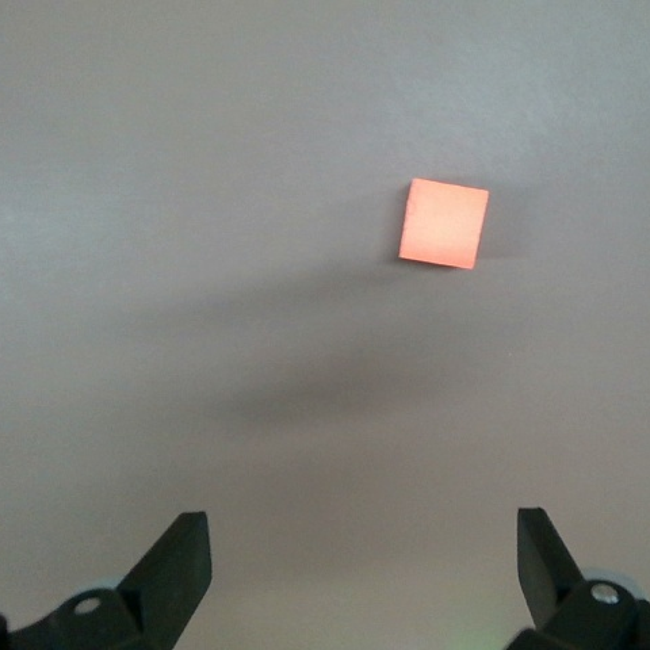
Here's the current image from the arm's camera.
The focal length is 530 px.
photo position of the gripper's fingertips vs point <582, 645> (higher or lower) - higher
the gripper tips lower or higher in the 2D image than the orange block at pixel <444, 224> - lower
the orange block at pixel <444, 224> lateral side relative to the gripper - right
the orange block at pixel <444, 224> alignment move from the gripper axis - right 5 centimetres, up 11 centimetres
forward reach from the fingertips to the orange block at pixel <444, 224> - 27 centimetres
